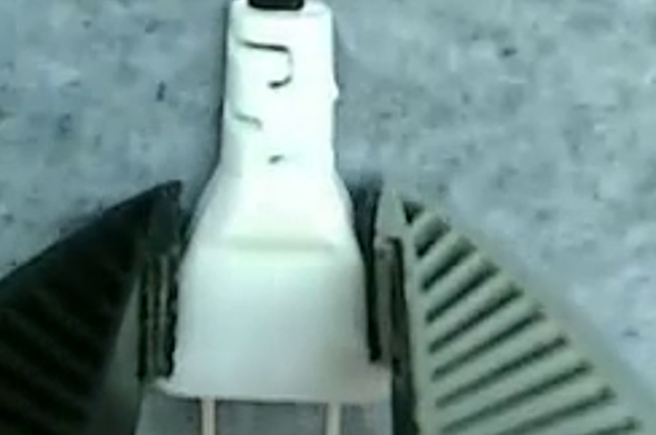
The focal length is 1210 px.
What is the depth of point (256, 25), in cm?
11.7
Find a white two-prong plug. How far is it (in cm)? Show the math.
Position in the image: (270, 267)
Edges: (273, 401), (290, 12)
Size in pixels = √((290 - 273)² + (401 - 12)²) = 389 px
True size ≈ 4.1 cm
Depth = focal length × true size / size in pixels = 1210 × 4.1 / 389 = 12.8 cm
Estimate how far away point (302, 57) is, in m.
0.119
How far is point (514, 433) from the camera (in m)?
0.093
